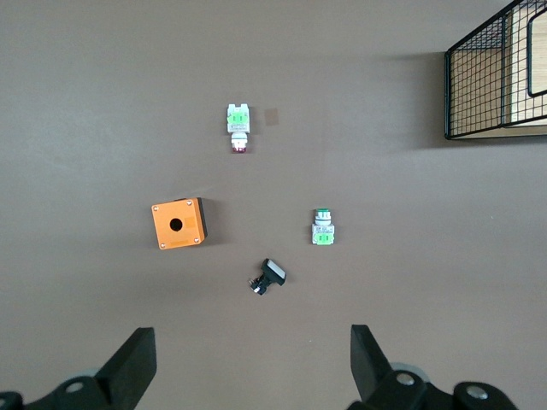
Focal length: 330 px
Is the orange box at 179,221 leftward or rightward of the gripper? Left.
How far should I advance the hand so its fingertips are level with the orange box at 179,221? ~400 millimeters.
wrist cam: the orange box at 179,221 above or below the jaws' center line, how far 5 millimeters up.
